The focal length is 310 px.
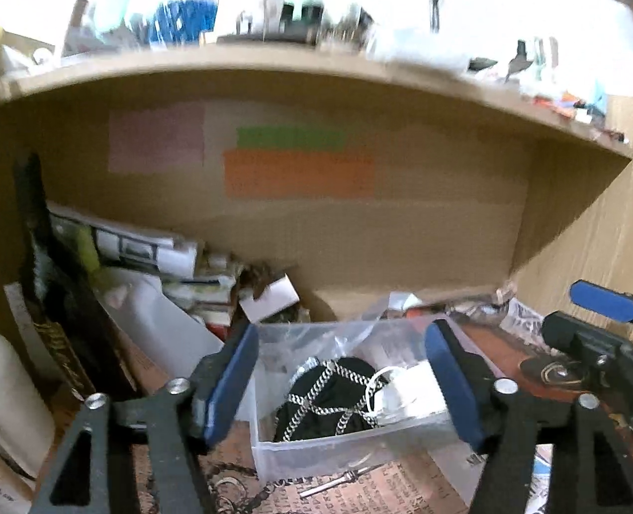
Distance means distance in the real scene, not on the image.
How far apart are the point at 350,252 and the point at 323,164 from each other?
0.139 metres

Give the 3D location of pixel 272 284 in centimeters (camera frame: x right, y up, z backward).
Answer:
(-5.6, -3.4, -38.5)

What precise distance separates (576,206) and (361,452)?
0.475m

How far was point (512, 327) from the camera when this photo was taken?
1.517 feet

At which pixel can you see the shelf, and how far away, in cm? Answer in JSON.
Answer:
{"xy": [293, 70], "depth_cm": 17.0}

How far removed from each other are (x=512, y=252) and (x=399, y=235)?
0.268m

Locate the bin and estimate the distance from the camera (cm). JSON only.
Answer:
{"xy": [343, 453], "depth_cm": 21.5}

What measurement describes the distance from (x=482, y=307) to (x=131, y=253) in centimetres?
60.1

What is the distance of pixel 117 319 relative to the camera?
0.241 m

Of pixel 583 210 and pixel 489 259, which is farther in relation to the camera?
pixel 489 259

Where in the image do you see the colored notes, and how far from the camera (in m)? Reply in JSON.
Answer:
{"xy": [298, 175], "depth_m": 0.404}

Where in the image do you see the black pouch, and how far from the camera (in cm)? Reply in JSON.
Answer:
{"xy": [328, 398], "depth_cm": 27.8}

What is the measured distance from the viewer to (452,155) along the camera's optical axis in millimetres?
424

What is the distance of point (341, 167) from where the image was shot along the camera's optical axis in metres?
0.409

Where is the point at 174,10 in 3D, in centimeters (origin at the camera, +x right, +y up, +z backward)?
(-11.7, 19.0, -16.1)

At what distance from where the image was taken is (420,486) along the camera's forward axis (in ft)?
0.711

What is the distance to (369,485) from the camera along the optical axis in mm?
225

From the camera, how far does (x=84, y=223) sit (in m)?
0.243

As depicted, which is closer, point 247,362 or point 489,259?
point 247,362

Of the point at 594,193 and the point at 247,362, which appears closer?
the point at 247,362

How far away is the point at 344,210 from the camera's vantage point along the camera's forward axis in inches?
17.11
